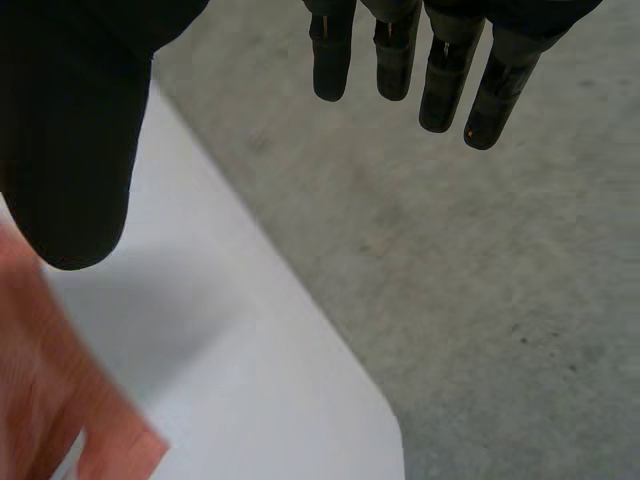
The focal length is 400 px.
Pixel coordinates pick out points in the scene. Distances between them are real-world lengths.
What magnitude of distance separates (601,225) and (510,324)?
0.17m

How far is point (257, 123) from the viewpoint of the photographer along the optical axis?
543mm

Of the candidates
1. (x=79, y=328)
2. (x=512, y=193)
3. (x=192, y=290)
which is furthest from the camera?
(x=512, y=193)

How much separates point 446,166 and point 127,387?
1.448 feet

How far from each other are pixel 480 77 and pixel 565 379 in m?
0.42

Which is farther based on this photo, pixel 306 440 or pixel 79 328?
pixel 306 440

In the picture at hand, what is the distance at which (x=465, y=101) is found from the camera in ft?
1.63

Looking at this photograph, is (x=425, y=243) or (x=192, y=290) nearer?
(x=192, y=290)

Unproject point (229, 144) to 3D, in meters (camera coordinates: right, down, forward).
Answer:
(-0.122, -0.130, 0.555)

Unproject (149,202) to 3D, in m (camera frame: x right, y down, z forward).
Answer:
(-0.151, -0.031, 0.354)

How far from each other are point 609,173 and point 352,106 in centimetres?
33.3

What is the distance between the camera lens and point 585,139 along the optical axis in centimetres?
48.4

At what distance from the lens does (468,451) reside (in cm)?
58.3

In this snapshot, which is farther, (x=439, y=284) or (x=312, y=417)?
(x=439, y=284)

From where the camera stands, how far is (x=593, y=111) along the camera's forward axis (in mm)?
477

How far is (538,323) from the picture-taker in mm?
533

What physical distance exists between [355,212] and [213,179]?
0.20 m

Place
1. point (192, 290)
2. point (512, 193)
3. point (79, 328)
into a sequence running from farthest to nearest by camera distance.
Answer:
point (512, 193) > point (192, 290) > point (79, 328)

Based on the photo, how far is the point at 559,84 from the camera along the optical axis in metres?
0.48

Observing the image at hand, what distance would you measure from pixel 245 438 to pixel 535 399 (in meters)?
0.46

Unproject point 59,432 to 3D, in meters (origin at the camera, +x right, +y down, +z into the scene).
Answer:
(-0.118, 0.090, 0.178)

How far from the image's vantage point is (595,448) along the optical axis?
0.55 meters

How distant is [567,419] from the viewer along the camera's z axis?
0.55 metres
